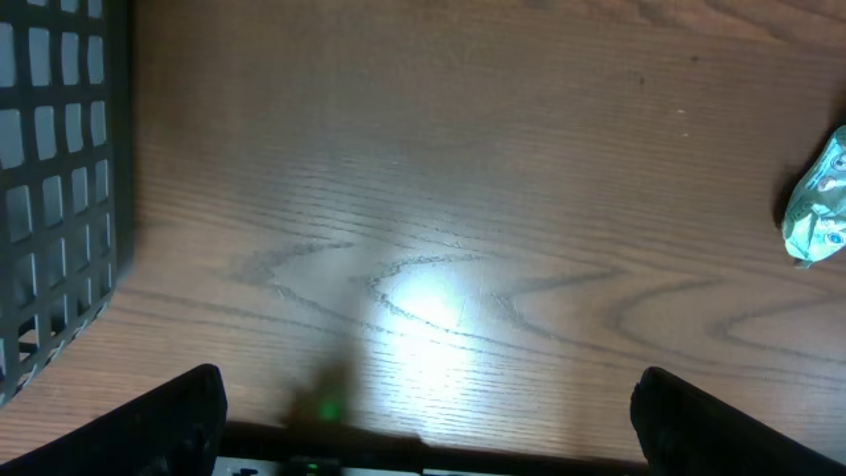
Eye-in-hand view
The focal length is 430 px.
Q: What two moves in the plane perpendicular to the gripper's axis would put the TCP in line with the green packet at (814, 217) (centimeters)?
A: The alignment correction needed for the green packet at (814, 217) in the end effector's frame is 27.5 centimeters to the right and 4.6 centimeters down.
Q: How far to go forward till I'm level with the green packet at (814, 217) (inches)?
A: Roughly 8.1 inches.
